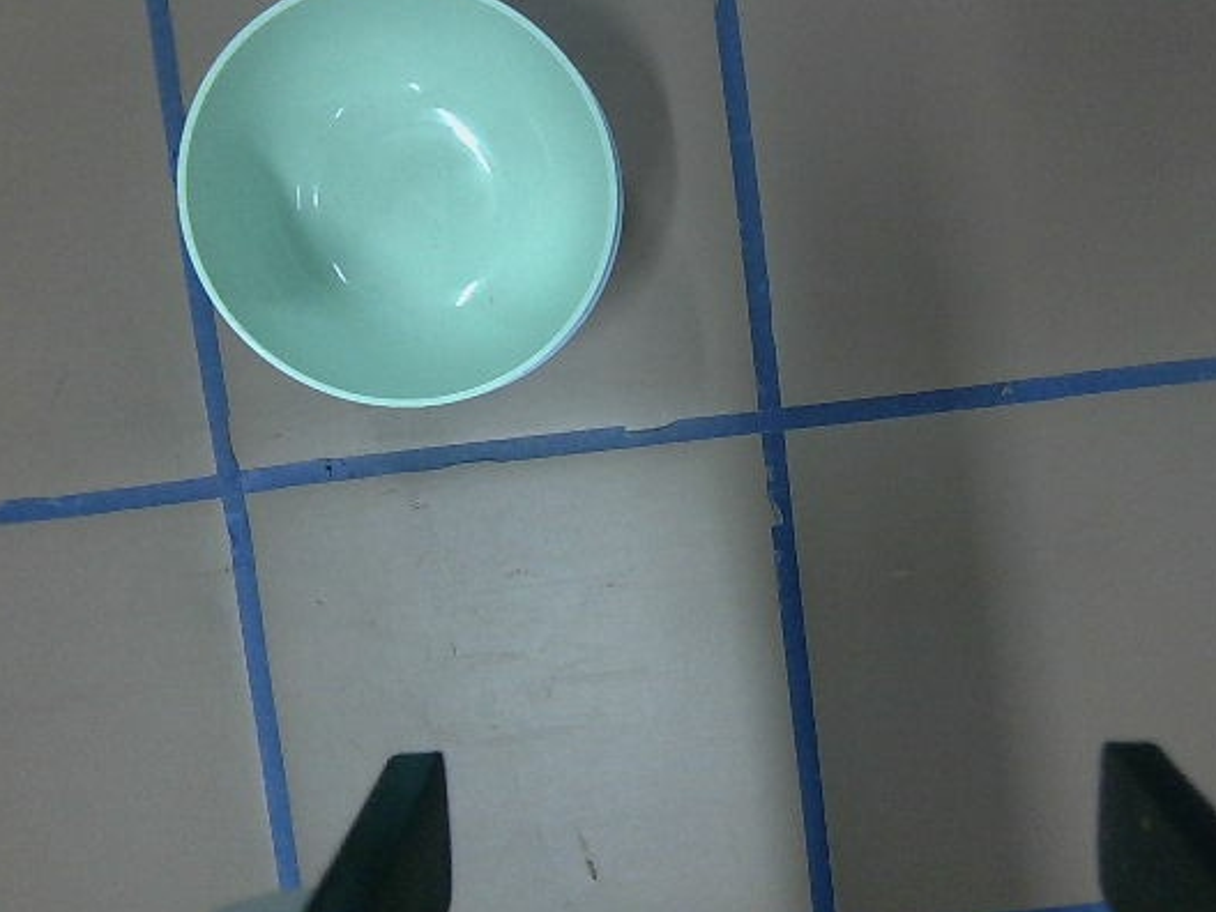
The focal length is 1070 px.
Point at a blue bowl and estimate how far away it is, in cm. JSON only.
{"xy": [602, 256], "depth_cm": 38.7}
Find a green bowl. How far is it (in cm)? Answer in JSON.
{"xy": [390, 187], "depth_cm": 44.5}
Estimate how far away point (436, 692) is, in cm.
48.0
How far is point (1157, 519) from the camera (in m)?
0.465
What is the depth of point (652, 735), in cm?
47.9
